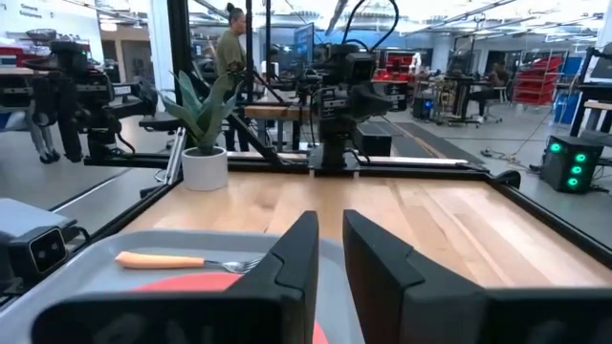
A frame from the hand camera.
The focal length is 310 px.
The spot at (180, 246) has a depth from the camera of 444 mm.
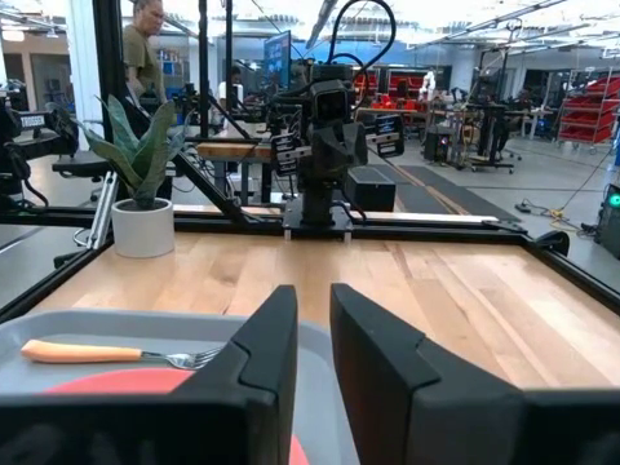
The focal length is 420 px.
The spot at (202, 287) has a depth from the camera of 556 mm.
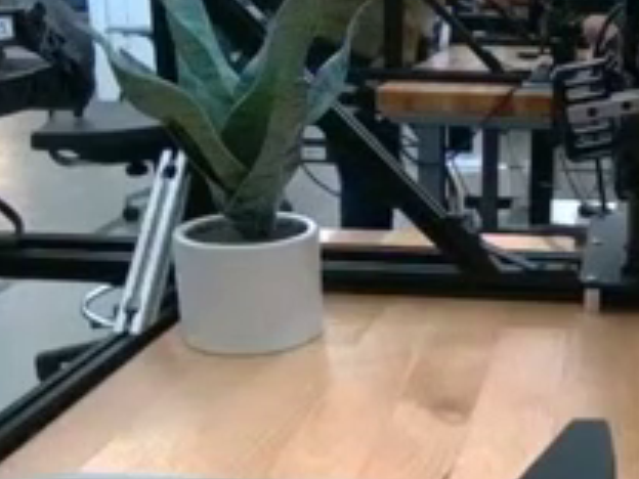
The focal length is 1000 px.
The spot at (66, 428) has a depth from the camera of 599 mm.
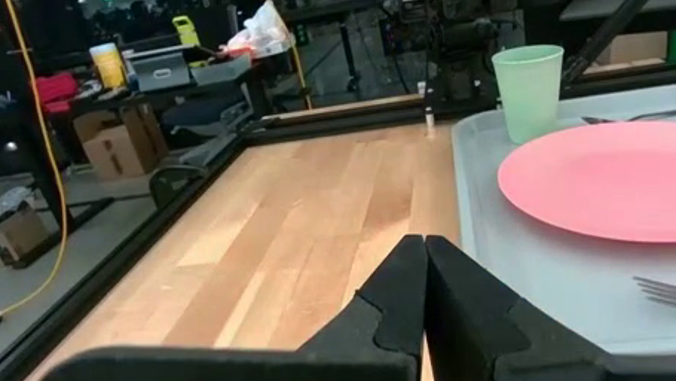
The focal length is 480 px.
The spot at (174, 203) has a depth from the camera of 625 mm.
